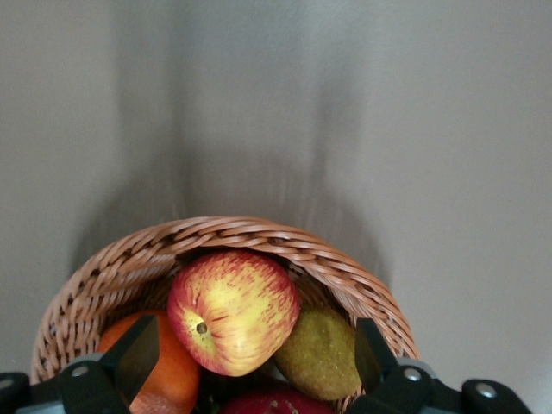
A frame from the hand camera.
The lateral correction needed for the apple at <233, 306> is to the left.
